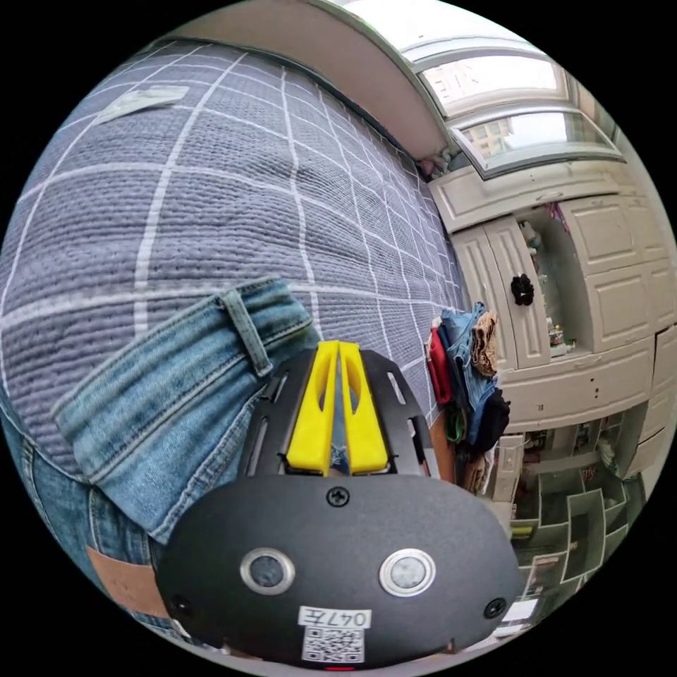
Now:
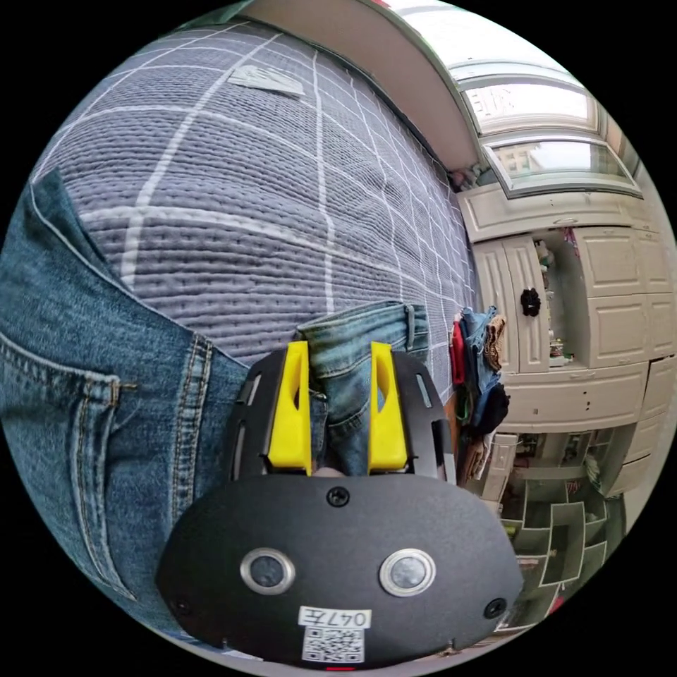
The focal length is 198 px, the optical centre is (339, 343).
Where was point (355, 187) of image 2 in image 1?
[229, 185]
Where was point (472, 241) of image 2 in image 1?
[449, 231]
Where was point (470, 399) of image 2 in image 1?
[462, 415]
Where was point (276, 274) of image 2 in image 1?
[74, 358]
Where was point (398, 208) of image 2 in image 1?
[320, 198]
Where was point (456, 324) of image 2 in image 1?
[434, 331]
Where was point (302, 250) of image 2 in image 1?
[101, 313]
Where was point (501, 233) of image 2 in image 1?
[481, 219]
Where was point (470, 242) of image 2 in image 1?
[448, 233]
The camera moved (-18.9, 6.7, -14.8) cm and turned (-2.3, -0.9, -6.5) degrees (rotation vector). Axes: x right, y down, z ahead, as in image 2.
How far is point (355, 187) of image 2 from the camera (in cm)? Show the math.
Same point in image 1: (229, 185)
Lens distortion: too large to triangulate
Depth by eye ~ 37.9 cm
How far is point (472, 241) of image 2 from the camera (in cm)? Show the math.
Same point in image 1: (449, 231)
Lens distortion: too large to triangulate
Depth by eye ~ 163.5 cm
